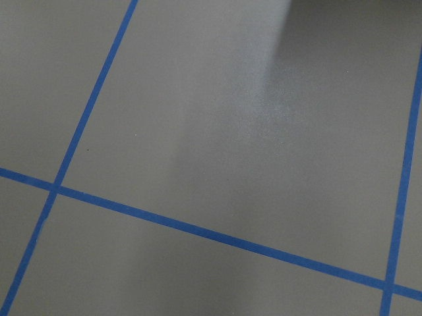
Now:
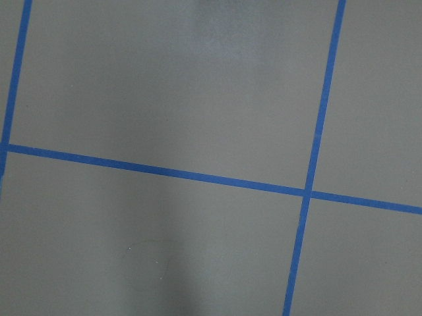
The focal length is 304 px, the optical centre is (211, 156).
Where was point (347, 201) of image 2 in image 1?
out of view
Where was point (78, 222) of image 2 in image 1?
[113, 283]
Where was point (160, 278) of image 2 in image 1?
out of view
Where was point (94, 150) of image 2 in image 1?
[146, 203]
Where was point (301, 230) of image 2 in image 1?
out of view
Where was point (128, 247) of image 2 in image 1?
out of view
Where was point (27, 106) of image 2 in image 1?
[87, 150]
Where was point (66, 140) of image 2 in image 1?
[119, 189]
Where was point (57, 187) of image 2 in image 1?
[98, 239]
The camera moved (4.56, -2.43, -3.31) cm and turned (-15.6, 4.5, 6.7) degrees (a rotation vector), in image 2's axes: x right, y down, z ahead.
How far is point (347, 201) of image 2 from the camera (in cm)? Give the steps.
In image 1: out of view, so can't triangulate
Depth by eye ≈ 41.7 cm
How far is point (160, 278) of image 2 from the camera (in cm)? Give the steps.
In image 1: out of view, so can't triangulate
Depth by eye ≈ 40.9 cm
